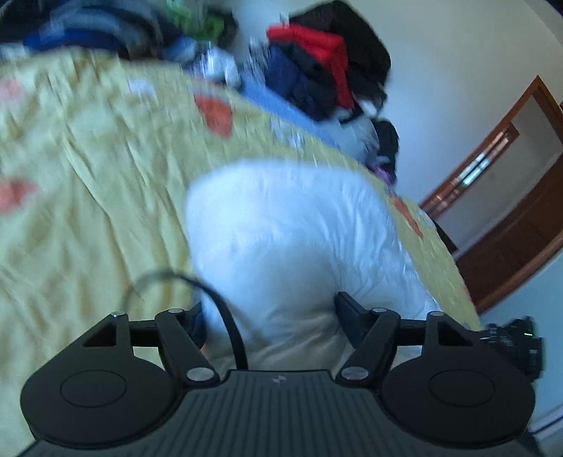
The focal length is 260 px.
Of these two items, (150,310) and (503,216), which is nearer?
(150,310)

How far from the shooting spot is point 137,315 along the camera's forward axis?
6.67 inches

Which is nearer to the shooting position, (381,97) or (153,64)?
(153,64)

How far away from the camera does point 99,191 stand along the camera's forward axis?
20.7 centimetres

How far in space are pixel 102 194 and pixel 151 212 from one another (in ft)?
0.174

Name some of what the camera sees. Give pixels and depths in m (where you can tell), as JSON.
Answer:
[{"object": "white puffy jacket", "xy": [292, 217]}, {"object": "yellow bedsheet", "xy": [88, 211], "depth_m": 0.190}]

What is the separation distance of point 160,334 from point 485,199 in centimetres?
404.3

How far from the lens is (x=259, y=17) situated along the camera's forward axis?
1691mm

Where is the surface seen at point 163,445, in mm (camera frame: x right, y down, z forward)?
(-22, 40, 35)

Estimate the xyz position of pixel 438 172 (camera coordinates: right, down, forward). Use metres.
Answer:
(1.294, -0.503, 1.818)

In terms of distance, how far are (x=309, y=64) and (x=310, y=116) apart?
31.9 cm

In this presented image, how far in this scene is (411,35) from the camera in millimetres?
1359

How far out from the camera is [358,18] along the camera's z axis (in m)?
1.176

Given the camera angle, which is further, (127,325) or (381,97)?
(381,97)

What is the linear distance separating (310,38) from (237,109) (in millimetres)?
1097

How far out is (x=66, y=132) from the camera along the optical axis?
212 millimetres

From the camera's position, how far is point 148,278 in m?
0.193

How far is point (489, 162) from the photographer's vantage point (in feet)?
8.613
